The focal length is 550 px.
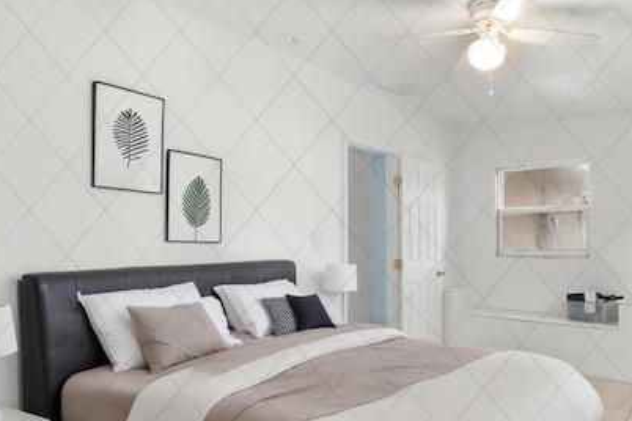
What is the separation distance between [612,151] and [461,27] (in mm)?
2617

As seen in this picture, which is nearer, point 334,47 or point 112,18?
point 112,18

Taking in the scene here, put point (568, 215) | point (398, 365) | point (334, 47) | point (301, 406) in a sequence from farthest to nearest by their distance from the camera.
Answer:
point (568, 215) → point (334, 47) → point (398, 365) → point (301, 406)

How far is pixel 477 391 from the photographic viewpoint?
7.02ft

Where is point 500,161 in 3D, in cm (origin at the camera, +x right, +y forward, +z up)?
(189, 566, 50)

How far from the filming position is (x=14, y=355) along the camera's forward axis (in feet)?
8.10

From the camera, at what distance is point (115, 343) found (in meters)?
2.49

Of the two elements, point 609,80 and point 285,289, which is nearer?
point 285,289

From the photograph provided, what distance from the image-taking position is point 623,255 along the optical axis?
16.3 feet

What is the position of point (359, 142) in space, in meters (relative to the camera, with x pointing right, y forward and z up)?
(0.35, 4.52, 0.54)

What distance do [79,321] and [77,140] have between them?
872mm

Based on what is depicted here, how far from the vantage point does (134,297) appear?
8.75 ft

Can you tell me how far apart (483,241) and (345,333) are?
3.11 metres

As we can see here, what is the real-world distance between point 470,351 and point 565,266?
9.39 feet

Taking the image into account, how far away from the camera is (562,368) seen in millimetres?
2657

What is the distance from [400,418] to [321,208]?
2.52m

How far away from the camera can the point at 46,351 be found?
7.79 feet

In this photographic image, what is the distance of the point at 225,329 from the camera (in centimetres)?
293

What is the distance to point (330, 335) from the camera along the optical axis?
3.06 metres

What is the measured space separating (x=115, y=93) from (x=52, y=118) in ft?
1.18

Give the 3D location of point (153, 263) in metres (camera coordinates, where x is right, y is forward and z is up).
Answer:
(-0.89, 3.06, -0.30)

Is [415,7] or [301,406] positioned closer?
[301,406]

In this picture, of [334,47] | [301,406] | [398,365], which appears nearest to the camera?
[301,406]
